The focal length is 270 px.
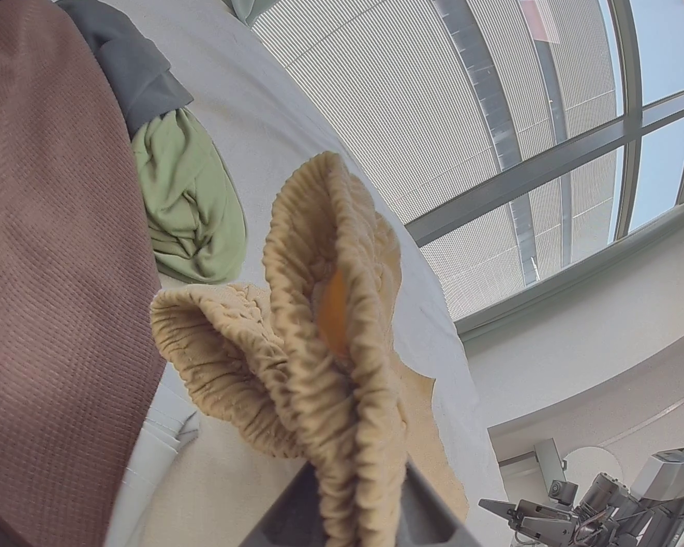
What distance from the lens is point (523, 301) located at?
1772mm

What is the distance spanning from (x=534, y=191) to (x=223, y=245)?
174.9 centimetres

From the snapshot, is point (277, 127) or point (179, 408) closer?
point (179, 408)

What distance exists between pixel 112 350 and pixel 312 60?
1165 mm

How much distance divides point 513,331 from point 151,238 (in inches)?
89.74

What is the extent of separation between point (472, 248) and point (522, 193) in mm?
492

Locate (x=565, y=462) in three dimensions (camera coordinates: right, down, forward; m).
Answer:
(1.926, 1.572, 1.487)

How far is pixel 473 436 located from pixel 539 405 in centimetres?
140.7

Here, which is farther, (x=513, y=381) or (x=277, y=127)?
(x=513, y=381)

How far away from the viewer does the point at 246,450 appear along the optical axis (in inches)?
5.68

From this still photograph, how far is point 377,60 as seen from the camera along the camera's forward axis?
910 mm

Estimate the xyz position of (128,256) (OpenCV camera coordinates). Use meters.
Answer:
(-0.111, -0.011, 0.119)

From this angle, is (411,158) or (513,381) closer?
(411,158)

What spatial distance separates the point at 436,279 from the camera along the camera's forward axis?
1.513 metres

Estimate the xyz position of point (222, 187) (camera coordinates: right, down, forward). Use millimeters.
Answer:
(-92, -67, 196)

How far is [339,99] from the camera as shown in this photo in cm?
102.1

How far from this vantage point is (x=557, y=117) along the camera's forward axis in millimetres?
1091

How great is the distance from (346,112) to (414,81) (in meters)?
0.315

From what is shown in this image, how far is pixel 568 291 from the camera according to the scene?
1.689 m

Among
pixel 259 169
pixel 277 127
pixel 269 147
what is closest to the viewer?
pixel 259 169

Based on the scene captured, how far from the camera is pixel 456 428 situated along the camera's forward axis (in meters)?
0.526

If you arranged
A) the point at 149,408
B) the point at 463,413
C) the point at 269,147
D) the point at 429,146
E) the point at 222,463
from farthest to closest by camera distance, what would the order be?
the point at 429,146, the point at 463,413, the point at 269,147, the point at 222,463, the point at 149,408

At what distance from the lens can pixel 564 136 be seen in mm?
1164
